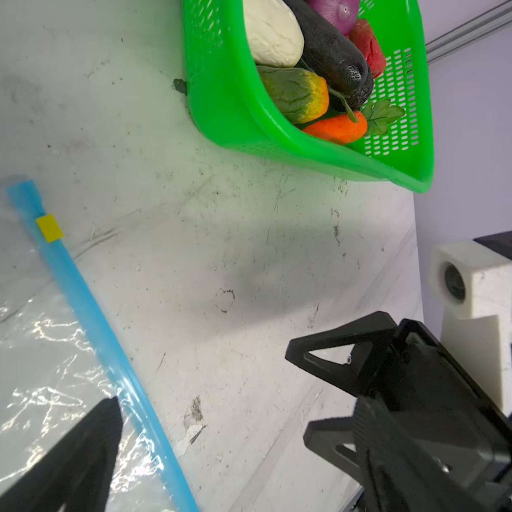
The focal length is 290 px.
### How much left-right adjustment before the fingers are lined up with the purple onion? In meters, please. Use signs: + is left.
-0.118

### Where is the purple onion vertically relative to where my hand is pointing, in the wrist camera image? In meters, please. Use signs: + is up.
0.161

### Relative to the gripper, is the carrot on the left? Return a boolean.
false

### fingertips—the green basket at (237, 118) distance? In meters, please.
0.172

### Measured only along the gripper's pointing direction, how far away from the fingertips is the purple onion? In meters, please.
0.337

